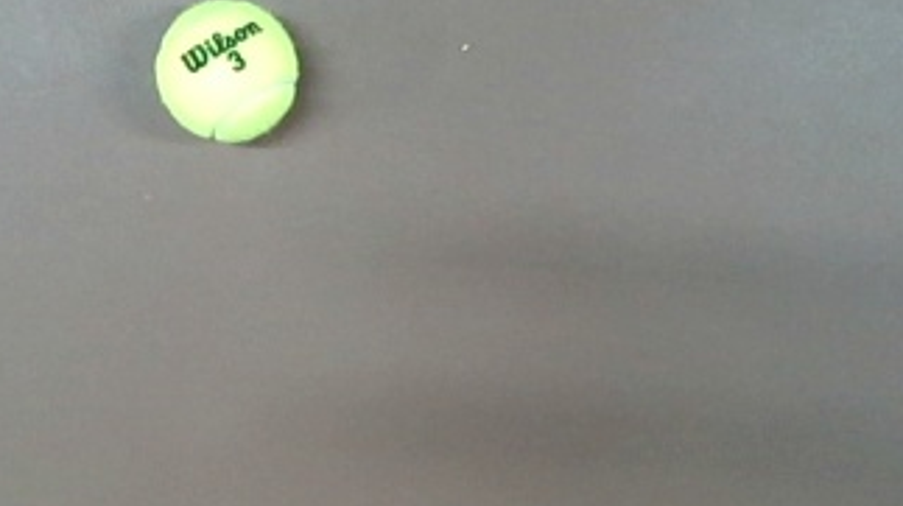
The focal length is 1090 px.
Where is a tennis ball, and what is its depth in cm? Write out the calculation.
Position in the image: (227, 68)
Endpoints: (155, 71), (300, 71)
Apparent span = 300 - 155 = 145 px
True span: about 6.9 cm
Depth = focal length * true span / apparent span = 1090 * 6.9 / 145 = 51.9 cm
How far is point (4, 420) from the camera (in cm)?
59.6
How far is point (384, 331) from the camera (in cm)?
59.2
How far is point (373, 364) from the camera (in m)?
0.595
